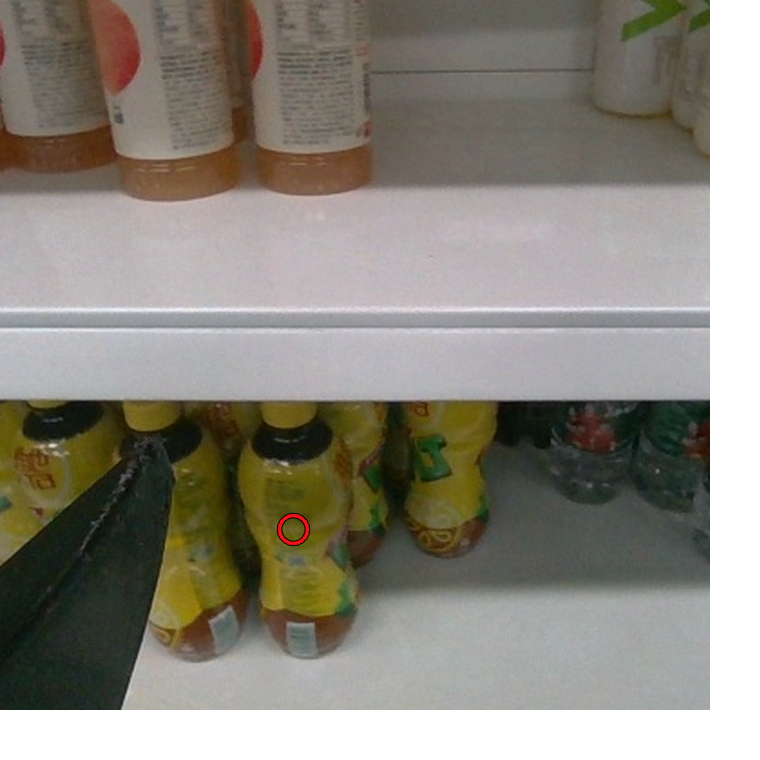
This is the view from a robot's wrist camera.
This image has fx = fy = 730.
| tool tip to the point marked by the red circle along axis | 21.2 centimetres |
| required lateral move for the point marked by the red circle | left |
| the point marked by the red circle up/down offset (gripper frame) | down 24.2 centimetres |
